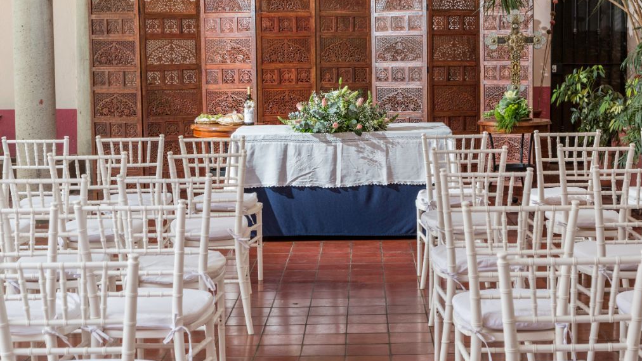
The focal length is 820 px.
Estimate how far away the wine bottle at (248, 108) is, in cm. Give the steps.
Endpoints: (249, 86), (248, 125)
Physical span ≈ 36.1 cm
Span in pixels = √((249 - 248)² + (125 - 86)²) = 39 px
Depth = focal length · physical span / span in pixels = 820 · 36.1 / 39 = 759.0 cm
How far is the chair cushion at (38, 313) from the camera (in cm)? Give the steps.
Endpoints: (8, 321), (80, 311)
Physical span ≈ 25.5 cm
Span in pixels = √((80 - 8)² + (321 - 311)²) = 73 px
Depth = focal length · physical span / span in pixels = 820 · 25.5 / 73 = 286.4 cm
